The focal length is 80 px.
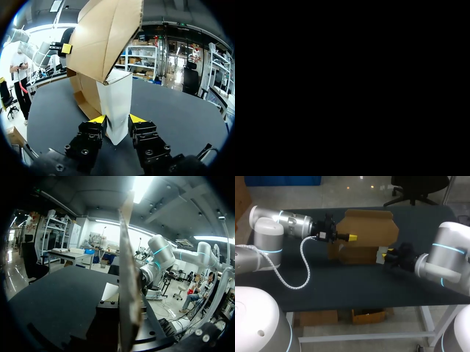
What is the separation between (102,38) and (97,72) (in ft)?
0.125

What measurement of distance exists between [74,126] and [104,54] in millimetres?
187

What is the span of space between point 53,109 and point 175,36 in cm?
477.1

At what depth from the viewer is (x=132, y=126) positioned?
8.5 cm

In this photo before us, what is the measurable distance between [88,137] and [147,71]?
9.318 feet

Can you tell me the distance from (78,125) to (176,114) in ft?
0.996

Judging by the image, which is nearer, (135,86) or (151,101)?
(151,101)

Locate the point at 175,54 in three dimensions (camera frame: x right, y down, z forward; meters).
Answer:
(3.258, -1.934, 3.164)

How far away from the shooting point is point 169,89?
40.9cm

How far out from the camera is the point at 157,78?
2409 mm

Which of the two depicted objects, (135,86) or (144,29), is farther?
(144,29)

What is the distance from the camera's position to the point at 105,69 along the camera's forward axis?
6.2cm

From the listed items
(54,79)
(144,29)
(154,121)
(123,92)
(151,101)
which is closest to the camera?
(123,92)

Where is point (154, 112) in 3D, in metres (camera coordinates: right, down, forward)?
(0.117, 0.079, 0.220)

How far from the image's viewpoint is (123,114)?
0.105 m

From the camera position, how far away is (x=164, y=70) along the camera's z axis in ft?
7.267

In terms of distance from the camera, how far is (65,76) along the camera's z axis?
1126 millimetres

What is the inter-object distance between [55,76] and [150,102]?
4.506 ft

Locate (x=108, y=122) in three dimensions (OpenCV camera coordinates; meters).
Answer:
(-0.014, 0.051, 0.105)

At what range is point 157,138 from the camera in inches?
2.24

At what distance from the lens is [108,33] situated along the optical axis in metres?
0.063

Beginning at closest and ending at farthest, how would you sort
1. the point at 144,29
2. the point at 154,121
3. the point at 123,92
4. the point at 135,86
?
the point at 123,92
the point at 154,121
the point at 135,86
the point at 144,29

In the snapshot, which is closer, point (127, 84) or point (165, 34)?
point (127, 84)
